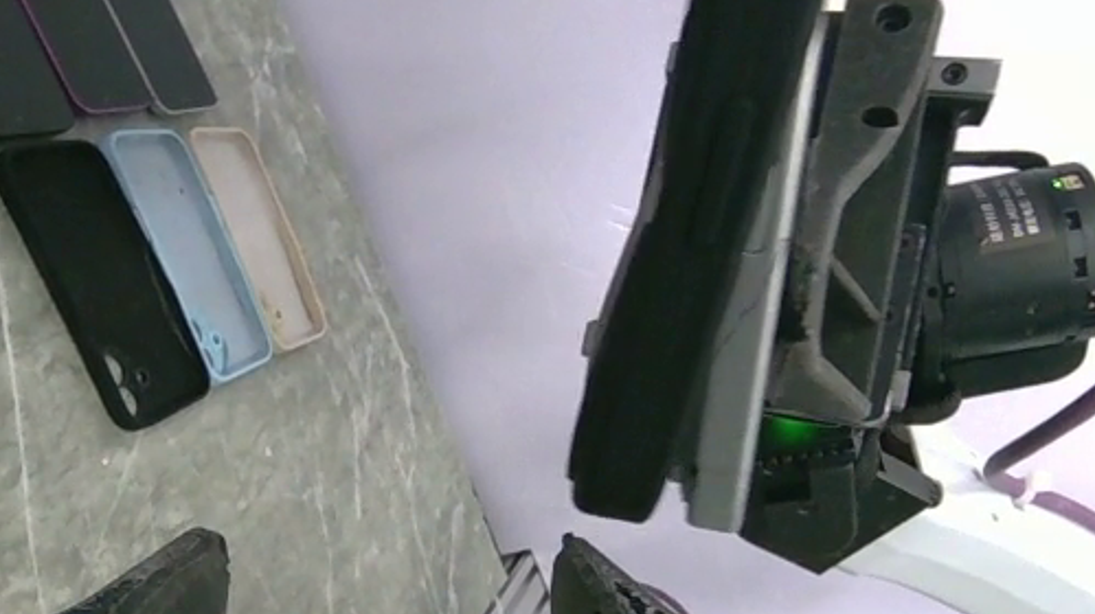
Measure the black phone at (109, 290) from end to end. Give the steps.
Real size: about 15.2 cm
Edge pixels: (36, 144), (171, 413)
Apparent size = sqrt((171 - 36)^2 + (413 - 144)^2) = 301 px
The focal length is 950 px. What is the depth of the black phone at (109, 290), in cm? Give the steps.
Distance = focal length * real size / apparent size = 950 * 15.2 / 301 = 48.0 cm
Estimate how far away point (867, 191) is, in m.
0.219
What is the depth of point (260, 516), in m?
0.563
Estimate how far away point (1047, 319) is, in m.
0.285
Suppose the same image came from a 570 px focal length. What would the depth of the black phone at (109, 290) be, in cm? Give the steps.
Distance = focal length * real size / apparent size = 570 * 15.2 / 301 = 28.8 cm
